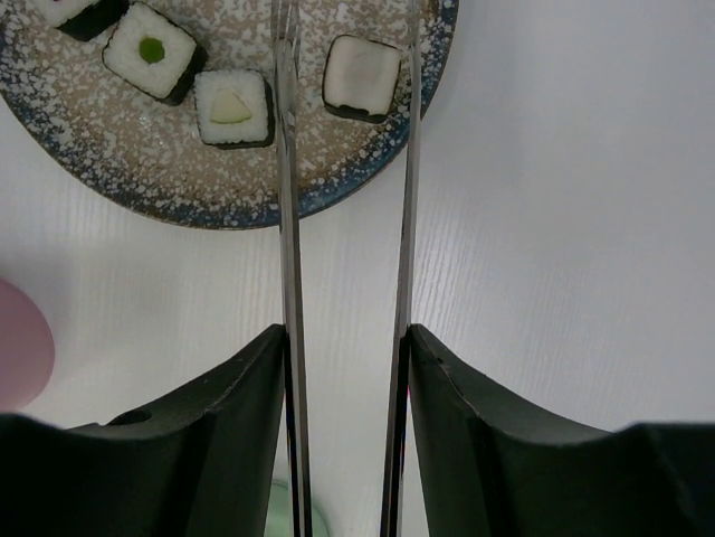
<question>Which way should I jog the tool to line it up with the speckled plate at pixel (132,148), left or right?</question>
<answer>left</answer>
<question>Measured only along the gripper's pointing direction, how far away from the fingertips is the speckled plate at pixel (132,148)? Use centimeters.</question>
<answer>15.2 cm</answer>
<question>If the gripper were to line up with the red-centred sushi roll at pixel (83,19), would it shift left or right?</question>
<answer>left</answer>
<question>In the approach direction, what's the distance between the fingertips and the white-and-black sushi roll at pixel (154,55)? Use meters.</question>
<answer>0.167 m</answer>
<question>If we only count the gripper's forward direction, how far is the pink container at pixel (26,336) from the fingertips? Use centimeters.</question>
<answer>6.8 cm</answer>
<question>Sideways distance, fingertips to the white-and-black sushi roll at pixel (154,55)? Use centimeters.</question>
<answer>left: 10.8 cm</answer>
